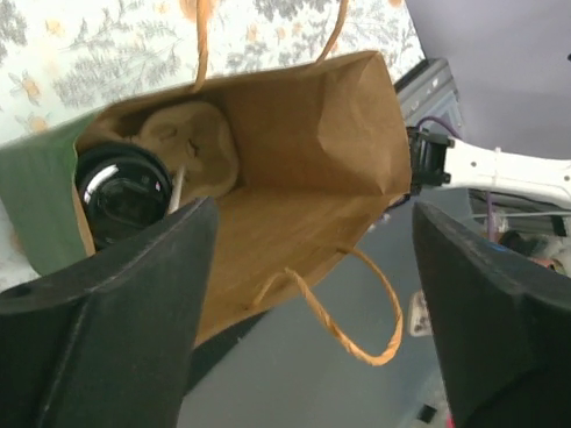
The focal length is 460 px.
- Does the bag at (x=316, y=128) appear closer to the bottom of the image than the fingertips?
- No
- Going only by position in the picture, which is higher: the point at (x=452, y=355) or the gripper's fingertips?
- The gripper's fingertips
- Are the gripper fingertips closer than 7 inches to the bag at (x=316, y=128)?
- No
